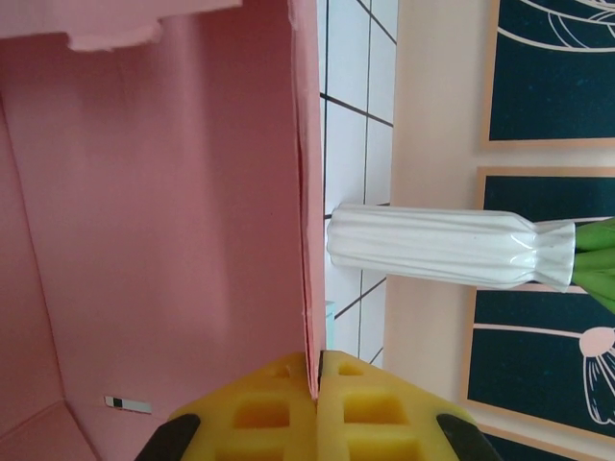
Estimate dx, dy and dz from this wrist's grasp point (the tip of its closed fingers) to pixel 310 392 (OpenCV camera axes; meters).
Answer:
(-0.001, -0.005, -0.023)

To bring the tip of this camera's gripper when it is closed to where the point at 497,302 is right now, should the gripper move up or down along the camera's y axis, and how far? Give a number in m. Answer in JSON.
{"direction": "down", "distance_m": 0.053}

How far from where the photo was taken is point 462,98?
0.477 meters

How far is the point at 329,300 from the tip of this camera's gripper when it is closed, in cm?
25.8

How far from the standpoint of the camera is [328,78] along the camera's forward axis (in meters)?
0.311

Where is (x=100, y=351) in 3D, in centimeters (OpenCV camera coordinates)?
(-7.9, 4.5, 14.5)

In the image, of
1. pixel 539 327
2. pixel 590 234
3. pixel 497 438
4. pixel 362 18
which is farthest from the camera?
pixel 497 438

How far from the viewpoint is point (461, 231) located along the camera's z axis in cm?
28.3

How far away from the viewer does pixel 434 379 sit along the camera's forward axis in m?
0.539

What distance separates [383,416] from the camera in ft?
0.233

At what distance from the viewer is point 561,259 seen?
0.256m

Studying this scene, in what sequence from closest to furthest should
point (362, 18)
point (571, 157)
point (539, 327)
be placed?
point (362, 18) → point (571, 157) → point (539, 327)

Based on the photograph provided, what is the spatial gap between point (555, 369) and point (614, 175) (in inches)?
9.55

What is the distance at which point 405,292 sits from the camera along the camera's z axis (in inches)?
21.17

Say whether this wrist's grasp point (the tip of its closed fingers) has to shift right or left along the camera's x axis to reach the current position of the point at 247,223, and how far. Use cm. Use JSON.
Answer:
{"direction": "left", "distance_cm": 2.2}

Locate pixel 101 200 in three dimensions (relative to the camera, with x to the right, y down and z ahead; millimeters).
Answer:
(-72, -12, 132)

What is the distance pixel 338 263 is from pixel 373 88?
199 mm

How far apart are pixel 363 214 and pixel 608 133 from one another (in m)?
0.316

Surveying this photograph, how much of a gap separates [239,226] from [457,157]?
43.4cm

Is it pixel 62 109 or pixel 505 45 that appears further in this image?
pixel 505 45

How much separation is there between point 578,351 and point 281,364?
517mm

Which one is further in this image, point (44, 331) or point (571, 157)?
point (571, 157)

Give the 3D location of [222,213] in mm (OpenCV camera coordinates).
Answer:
(-28, -7, 126)

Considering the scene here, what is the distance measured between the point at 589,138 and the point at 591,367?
0.891 ft

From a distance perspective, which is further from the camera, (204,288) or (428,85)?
(428,85)

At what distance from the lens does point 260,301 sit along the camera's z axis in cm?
12.7

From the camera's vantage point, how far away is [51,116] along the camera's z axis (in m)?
0.129
